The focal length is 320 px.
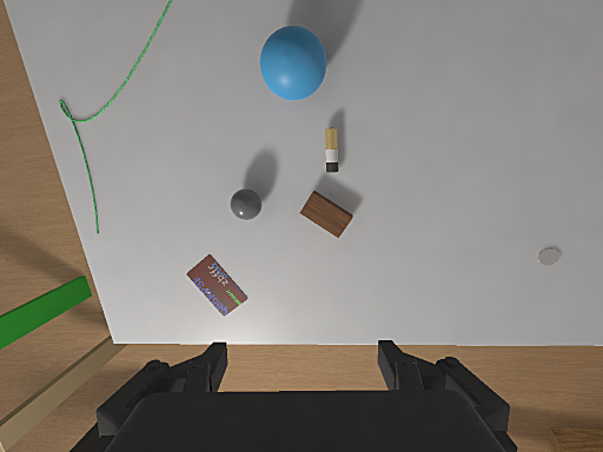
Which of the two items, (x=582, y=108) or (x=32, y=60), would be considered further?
(x=32, y=60)

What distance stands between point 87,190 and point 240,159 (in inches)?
9.65

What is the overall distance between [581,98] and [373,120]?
205 millimetres

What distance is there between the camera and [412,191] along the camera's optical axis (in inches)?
15.00

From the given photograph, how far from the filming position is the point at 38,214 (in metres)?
1.698

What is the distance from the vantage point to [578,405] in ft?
4.584

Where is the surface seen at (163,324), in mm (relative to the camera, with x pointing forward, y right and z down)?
(511, -221, 157)

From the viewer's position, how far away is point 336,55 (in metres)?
0.358

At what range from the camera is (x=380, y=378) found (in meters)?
1.556

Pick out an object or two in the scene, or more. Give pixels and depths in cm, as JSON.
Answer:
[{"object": "battery", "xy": [331, 150], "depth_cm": 37.3}, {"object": "coin", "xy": [548, 257], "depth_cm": 36.9}, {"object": "ball", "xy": [245, 204], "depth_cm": 38.6}, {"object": "block", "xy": [326, 214], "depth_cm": 39.3}, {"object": "card", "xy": [217, 285], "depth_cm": 47.0}]

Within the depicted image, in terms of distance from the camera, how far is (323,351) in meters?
1.579

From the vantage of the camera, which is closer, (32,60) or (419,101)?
(419,101)

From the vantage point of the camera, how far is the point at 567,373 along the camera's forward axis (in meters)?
1.369

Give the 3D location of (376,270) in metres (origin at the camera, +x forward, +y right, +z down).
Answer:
(0.416, 0.097, 0.057)

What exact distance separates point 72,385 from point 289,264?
1523mm

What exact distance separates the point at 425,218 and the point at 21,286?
2339mm

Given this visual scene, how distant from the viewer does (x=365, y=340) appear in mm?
447

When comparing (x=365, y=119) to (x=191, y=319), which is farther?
(x=191, y=319)
